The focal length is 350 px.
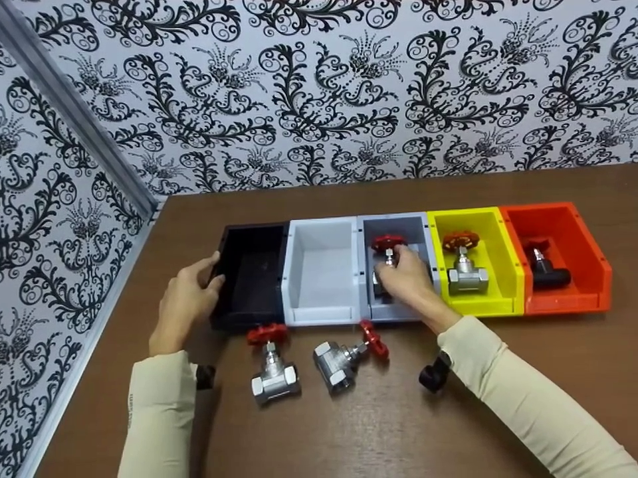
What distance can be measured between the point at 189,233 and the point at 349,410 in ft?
1.67

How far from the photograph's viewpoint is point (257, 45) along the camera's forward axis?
0.55 metres

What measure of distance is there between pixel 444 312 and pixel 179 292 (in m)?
0.36

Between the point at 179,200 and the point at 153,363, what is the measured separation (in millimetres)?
485

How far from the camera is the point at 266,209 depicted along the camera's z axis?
81.2 cm

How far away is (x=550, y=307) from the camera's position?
1.612 ft

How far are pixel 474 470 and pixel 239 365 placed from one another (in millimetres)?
354

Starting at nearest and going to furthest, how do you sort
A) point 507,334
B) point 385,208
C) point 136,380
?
point 136,380 < point 507,334 < point 385,208

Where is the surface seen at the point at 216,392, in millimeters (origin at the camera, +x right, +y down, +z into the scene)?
(-152, 229, 535)

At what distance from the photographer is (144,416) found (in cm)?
41.7

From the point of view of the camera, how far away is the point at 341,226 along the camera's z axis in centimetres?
66.1

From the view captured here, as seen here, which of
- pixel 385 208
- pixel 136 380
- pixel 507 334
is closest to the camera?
pixel 136 380

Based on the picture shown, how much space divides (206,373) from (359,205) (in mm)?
465

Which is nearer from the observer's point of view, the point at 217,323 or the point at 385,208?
the point at 217,323

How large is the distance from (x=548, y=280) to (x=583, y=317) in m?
0.07

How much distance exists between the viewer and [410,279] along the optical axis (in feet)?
1.55

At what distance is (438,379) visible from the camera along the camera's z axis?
426mm

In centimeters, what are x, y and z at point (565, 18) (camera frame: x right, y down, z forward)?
(36.6, -32.8, 48.4)

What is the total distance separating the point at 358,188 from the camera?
794 millimetres

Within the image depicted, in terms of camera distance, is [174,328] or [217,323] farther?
[217,323]

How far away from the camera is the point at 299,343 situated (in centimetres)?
56.7

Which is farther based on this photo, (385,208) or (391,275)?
(385,208)

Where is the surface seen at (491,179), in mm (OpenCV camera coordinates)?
(388, -134, 749)
